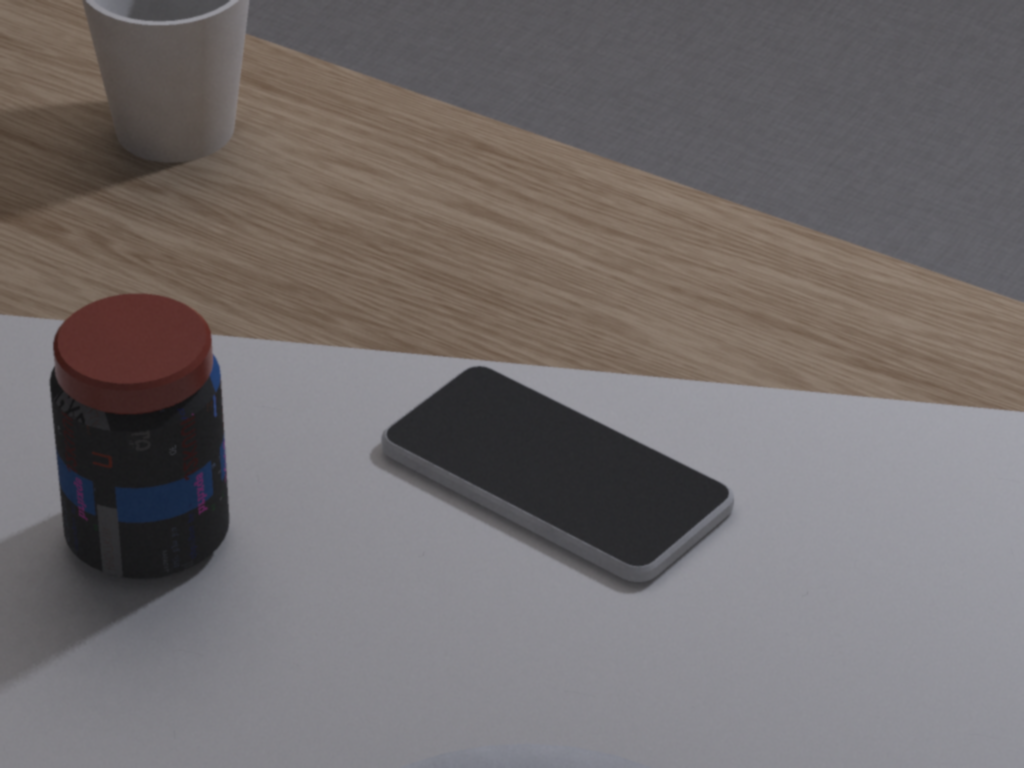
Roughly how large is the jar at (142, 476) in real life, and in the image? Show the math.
Physical span ≈ 11.3 cm
Edges: (128, 294), (151, 578)
Span in pixels = √((151 - 128)² + (578 - 294)²) = 285 px
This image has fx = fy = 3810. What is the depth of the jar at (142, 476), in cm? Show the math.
Distance from the camera = focal length · physical span / span in pixels = 3810 · 11.3 / 285 = 151.1 cm
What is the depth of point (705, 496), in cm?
155.0
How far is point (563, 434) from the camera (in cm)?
158.2
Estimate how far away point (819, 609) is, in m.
1.508
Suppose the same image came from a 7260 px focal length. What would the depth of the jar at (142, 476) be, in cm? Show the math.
Distance from the camera = focal length · physical span / span in pixels = 7260 · 11.3 / 285 = 287.9 cm
